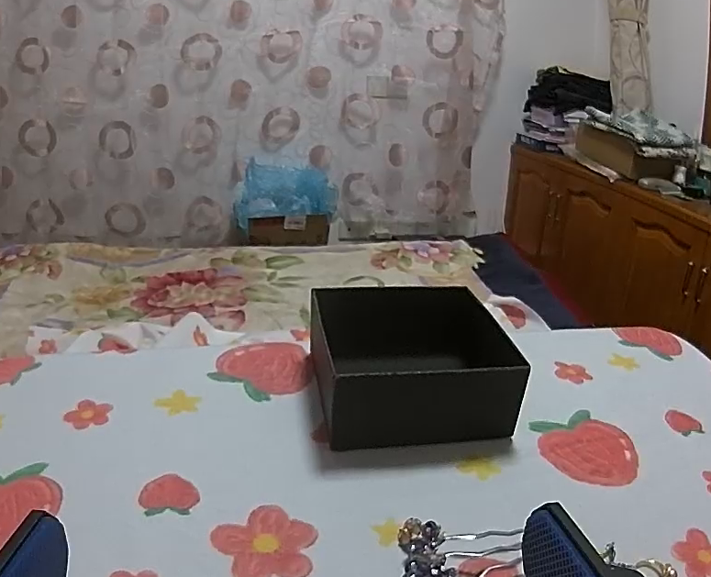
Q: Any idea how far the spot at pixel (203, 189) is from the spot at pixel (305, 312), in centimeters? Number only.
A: 113
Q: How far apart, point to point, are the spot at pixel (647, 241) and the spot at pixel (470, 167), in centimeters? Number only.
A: 89
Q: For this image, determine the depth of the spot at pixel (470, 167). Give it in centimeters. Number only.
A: 231
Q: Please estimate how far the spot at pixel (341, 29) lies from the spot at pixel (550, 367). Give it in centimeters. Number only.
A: 192
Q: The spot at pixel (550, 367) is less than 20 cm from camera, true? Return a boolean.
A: false
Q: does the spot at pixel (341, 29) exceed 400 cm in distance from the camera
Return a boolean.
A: false
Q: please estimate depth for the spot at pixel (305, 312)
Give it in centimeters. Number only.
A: 122
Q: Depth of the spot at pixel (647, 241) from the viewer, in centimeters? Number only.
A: 162
